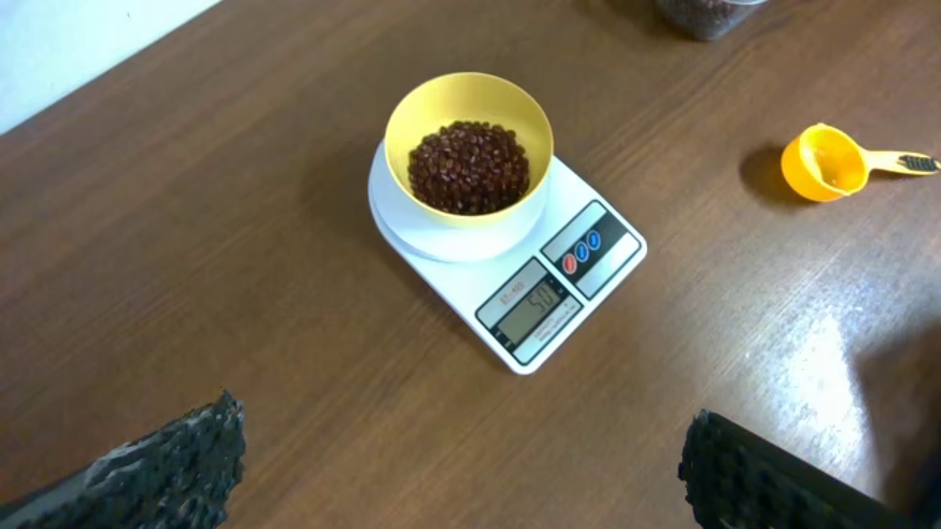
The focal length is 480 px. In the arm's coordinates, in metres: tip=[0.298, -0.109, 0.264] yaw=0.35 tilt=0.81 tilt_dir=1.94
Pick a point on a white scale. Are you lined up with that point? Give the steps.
White scale: pixel (524, 272)
Where the gripper would land if lowered straight down: (475, 440)
Error right in the image ~ 0.038 m
Error up in the image ~ 0.125 m
Image right, in the arm's axes = (cos(yaw), sin(yaw)) = (cos(0.35), sin(0.35)) = (0.939, 0.343)
Image up, in the arm's axes = (-sin(yaw), cos(yaw)) = (-0.343, 0.939)
Move = error right * image right + error up * image up = 0.038 * (0.939, 0.343) + 0.125 * (-0.343, 0.939) = (-0.007, 0.130) m
Goal = tip + move = (0.298, -0.109) + (-0.007, 0.130) = (0.291, 0.021) m
Distance to move = sqrt((-0.007)**2 + 0.130**2) = 0.130 m
Lined up (within 0.02 m)? 0.130 >= 0.02, so no
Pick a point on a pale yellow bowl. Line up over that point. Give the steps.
Pale yellow bowl: pixel (468, 96)
Where the gripper would land if lowered straight down: (475, 440)
Error right in the image ~ -0.007 m
Error up in the image ~ 0.253 m
Image right, in the arm's axes = (cos(yaw), sin(yaw)) = (cos(0.35), sin(0.35)) = (0.939, 0.343)
Image up, in the arm's axes = (-sin(yaw), cos(yaw)) = (-0.343, 0.939)
Move = error right * image right + error up * image up = -0.007 * (0.939, 0.343) + 0.253 * (-0.343, 0.939) = (-0.093, 0.235) m
Goal = tip + move = (0.298, -0.109) + (-0.093, 0.235) = (0.205, 0.126) m
Distance to move = sqrt((-0.093)**2 + 0.235**2) = 0.253 m
Lined up to begin with (within 0.02 m)? 0.253 >= 0.02, so no
